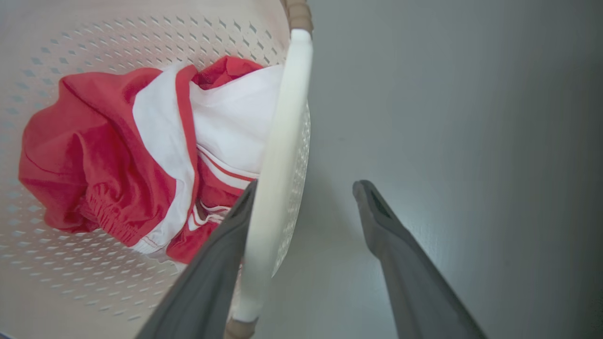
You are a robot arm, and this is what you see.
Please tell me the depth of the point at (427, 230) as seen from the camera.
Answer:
Somewhere near 23.2 cm.
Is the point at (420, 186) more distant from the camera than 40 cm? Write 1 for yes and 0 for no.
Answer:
0
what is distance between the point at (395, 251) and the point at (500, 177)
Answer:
My estimate is 22.2 cm.
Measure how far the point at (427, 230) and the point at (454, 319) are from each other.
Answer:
I get 19.9 cm.
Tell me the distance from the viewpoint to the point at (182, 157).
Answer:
Looks like 17.9 cm.
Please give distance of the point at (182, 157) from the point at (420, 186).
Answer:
Somewhere around 22.5 cm.
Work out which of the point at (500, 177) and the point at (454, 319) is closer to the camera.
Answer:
The point at (454, 319), by the look of it.
